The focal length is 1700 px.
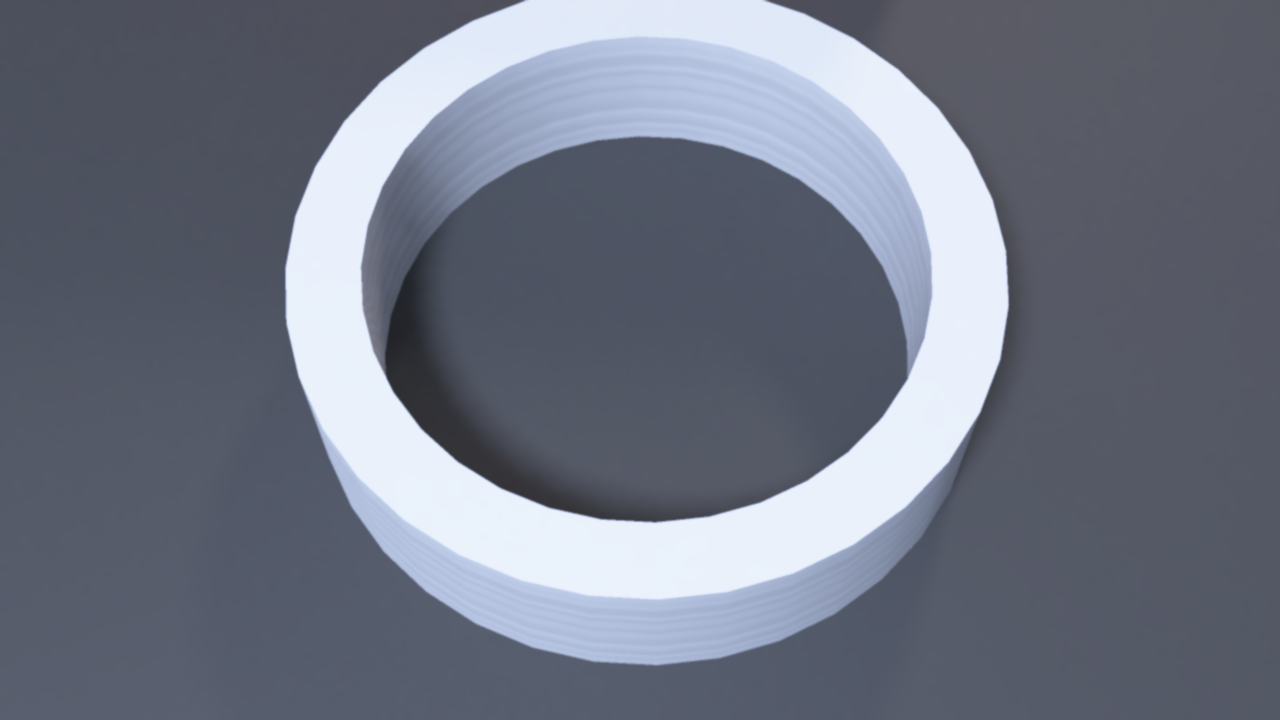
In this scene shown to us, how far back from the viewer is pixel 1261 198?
26.0cm

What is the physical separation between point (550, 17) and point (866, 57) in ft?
0.151

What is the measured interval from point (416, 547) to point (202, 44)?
0.105 m

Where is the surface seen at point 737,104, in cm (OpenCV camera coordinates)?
(1.5, -3.8, 25.5)

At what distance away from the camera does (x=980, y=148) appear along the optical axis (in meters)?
0.265

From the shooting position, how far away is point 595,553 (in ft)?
0.677

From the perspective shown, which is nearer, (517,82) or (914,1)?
(517,82)

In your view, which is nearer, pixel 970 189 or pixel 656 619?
pixel 656 619

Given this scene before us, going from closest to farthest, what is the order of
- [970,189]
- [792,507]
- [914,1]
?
[792,507] < [970,189] < [914,1]

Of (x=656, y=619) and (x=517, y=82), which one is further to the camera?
(x=517, y=82)

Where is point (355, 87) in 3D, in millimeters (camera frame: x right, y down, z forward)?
(-45, -43, 271)

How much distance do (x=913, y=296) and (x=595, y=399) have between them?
1.87 inches

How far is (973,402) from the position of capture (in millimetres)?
216

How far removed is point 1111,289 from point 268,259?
12.6 cm

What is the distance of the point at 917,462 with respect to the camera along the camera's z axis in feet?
0.696

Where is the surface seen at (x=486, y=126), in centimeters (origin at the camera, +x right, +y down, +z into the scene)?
(-2.3, -3.4, 25.0)

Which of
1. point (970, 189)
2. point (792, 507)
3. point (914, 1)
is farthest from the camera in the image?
point (914, 1)

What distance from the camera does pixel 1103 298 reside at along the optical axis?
0.252 meters

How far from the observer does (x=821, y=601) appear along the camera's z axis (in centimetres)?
22.0

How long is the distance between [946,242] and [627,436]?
5.2cm

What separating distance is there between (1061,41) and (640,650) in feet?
0.409

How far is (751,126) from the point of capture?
25.8cm

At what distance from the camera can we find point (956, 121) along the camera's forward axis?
0.267m
